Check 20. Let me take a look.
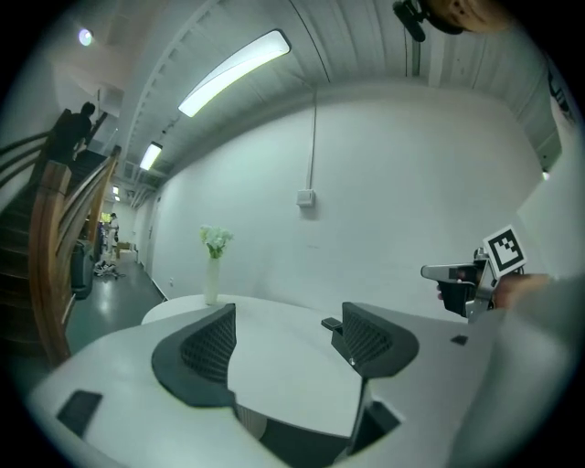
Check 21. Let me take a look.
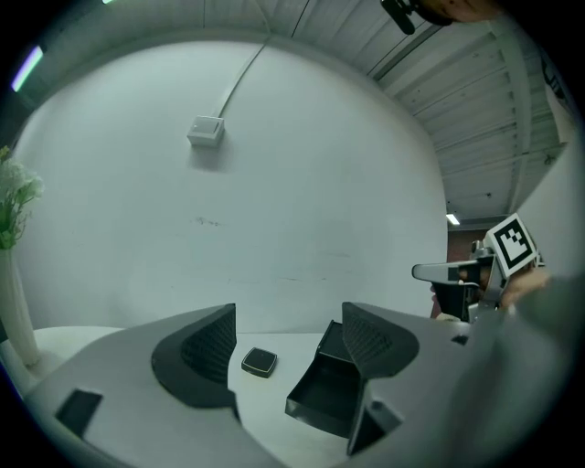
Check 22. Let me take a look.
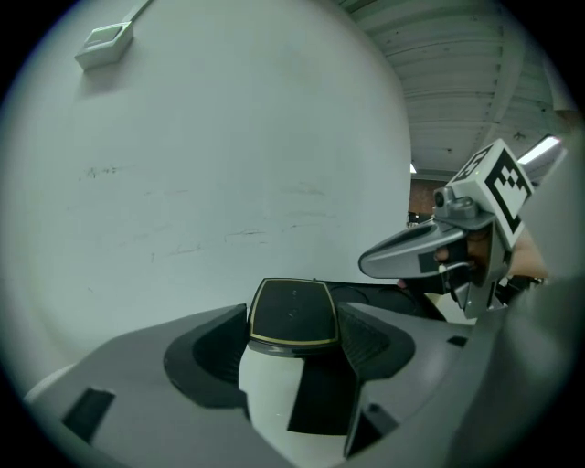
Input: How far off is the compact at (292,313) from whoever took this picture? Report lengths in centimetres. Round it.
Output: The compact at (292,313) sits about 10 centimeters away.
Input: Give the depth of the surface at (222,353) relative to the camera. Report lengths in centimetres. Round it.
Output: Maybe 6 centimeters.
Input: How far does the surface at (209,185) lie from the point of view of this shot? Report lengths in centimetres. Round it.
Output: 21 centimeters, roughly.
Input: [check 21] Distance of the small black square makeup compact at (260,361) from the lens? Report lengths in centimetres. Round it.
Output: Looks like 24 centimeters.
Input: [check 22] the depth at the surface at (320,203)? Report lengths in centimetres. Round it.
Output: Roughly 37 centimeters.
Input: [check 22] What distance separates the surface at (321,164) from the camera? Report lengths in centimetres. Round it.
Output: The surface at (321,164) sits about 34 centimeters away.
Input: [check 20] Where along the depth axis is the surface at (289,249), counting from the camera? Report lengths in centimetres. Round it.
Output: 78 centimeters from the camera.
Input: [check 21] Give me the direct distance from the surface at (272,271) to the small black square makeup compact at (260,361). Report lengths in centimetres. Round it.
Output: It comes to 23 centimeters.
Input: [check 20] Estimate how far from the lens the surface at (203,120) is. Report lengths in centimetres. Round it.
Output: 145 centimeters from the camera.
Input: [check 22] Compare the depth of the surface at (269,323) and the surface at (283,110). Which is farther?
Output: The surface at (283,110) sits farther back.
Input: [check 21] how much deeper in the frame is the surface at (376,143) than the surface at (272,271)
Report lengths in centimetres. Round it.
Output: By about 18 centimeters.
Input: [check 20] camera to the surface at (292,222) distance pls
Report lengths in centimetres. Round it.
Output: It's 80 centimeters away.
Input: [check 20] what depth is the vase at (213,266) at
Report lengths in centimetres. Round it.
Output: Looks like 55 centimeters.
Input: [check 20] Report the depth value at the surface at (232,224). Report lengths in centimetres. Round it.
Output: About 105 centimeters.
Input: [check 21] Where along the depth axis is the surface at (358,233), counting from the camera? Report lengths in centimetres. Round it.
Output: That's 50 centimeters.
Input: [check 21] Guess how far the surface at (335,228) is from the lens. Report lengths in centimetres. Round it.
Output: 47 centimeters from the camera.
